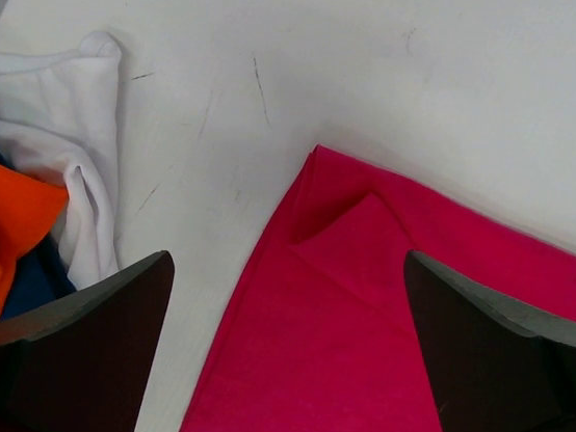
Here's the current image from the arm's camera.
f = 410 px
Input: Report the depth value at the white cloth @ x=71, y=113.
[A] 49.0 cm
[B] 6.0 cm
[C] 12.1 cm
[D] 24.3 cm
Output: [D]
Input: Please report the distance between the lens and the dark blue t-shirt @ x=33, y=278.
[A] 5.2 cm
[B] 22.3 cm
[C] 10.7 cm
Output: [B]
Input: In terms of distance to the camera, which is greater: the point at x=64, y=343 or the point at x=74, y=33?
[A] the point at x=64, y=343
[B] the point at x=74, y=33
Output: [B]
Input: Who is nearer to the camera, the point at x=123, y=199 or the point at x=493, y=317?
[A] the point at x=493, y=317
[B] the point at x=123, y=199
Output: [A]
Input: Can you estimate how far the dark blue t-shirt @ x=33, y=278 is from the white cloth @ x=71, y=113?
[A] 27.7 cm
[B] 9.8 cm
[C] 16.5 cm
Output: [B]
